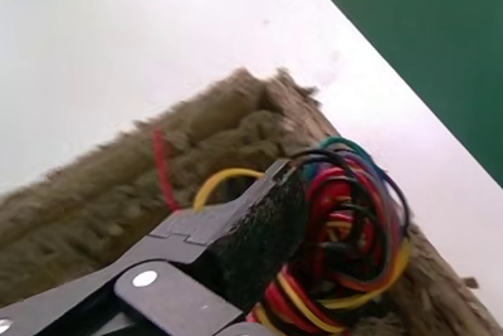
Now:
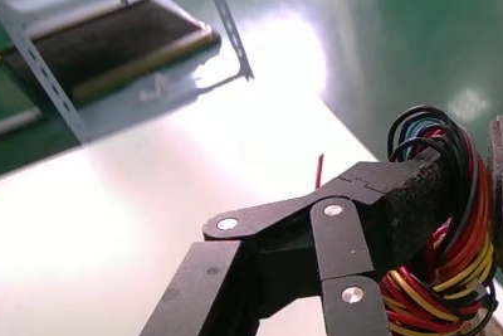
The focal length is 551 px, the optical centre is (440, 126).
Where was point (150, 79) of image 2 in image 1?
out of view
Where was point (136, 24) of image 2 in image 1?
out of view
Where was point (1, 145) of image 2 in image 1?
out of view
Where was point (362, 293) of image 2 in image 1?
on the gripper
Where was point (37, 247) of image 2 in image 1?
out of view
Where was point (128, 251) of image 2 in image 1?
out of view
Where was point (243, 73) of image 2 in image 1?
out of view
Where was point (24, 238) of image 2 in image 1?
out of view
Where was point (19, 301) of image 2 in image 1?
out of view
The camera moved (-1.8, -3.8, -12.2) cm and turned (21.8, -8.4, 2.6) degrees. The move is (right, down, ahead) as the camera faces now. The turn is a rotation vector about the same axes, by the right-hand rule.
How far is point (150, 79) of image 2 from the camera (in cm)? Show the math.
Same point in image 1: out of view, so can't triangulate
Depth by eye ≈ 157.1 cm
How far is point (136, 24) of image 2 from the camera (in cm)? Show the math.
Same point in image 1: out of view, so can't triangulate
Depth by eye ≈ 177.1 cm
